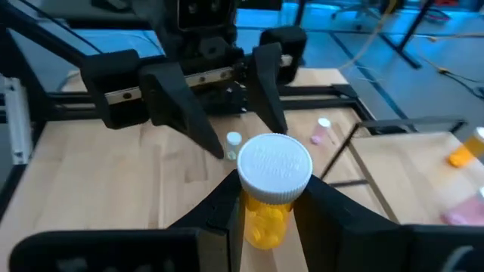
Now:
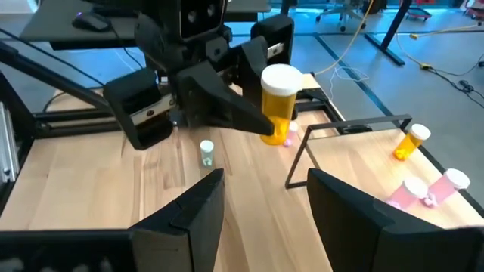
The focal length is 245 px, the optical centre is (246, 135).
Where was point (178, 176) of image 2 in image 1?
[201, 169]
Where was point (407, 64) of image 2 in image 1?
[424, 67]
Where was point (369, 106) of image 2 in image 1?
[384, 108]
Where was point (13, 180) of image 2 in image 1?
[24, 163]
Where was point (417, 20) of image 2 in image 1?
[436, 22]
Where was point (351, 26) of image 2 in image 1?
[367, 25]
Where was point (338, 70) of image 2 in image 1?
[353, 69]
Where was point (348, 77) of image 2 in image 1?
[363, 77]
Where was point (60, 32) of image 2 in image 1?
[77, 9]
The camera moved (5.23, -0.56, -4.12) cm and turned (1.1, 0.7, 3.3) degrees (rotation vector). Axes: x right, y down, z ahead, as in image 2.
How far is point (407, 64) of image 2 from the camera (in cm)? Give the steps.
In image 1: (424, 67)
Lens distortion: small
With the camera's turn undone = (424, 67) rotated by (-1.1, -0.7, -3.3) degrees = (415, 63)
Shift in x = 415 - 407 = 8 px, too small to triangulate
Depth by eye: about 275.2 cm
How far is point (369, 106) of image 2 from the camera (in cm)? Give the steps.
In image 1: (384, 108)
Lens distortion: small
With the camera's turn undone = (384, 108) rotated by (-1.1, -0.7, -3.3) degrees = (378, 105)
Shift in x = 378 - 369 = 9 px, too small to triangulate
Depth by eye: about 215.3 cm
